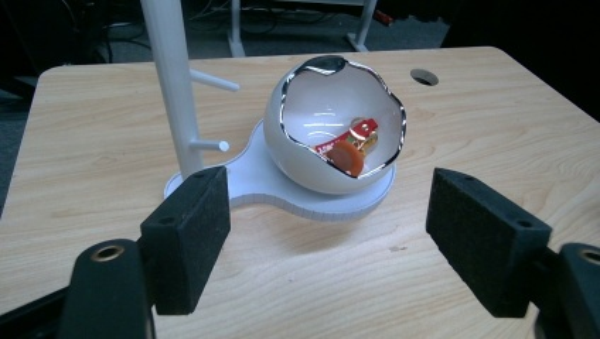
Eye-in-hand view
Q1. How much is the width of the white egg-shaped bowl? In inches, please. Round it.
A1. 5 inches.

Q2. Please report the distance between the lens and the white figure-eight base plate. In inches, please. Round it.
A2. 12 inches.

